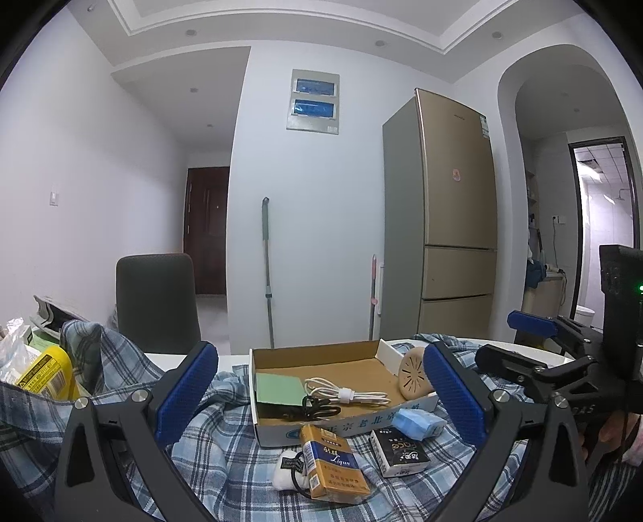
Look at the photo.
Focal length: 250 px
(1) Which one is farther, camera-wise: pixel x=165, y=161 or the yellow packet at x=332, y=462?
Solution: pixel x=165, y=161
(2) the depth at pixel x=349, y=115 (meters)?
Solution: approx. 1.39m
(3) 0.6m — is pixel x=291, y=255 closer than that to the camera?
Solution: nope
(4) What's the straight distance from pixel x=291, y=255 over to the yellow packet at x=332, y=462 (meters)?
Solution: approx. 1.30m
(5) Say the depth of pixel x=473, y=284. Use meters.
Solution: approx. 1.12m
